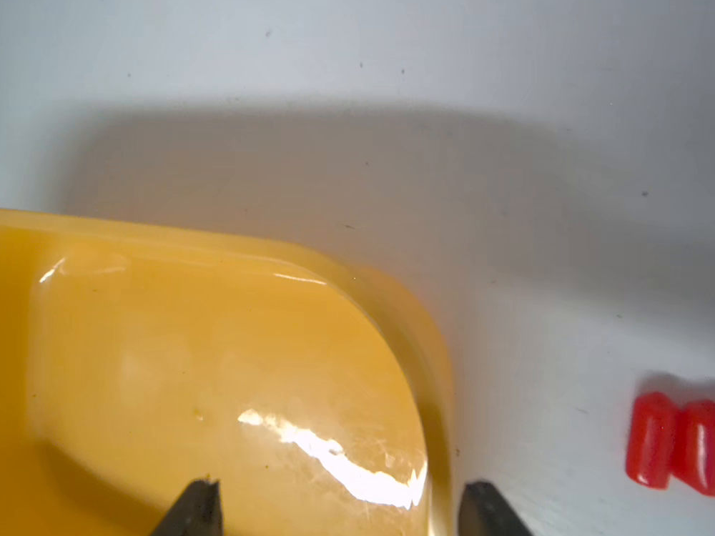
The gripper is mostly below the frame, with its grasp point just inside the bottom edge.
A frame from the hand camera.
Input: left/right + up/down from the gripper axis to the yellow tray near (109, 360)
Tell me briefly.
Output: Shift 11.0 cm to the left and 7.0 cm down.
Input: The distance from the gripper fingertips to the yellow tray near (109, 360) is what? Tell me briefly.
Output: About 17.9 cm.
